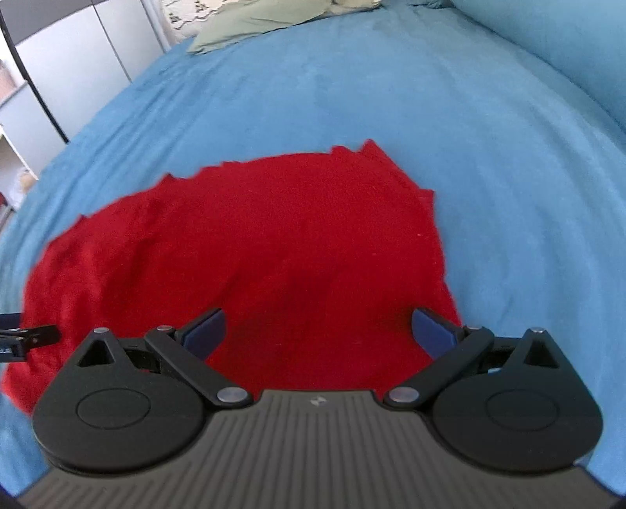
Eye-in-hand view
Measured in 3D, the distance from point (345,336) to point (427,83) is 11.5 inches.
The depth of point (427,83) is 10.8 inches.
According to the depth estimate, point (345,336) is 5.2 inches from the camera.
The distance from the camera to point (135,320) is 6.0 inches.
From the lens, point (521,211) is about 6.1 inches away.
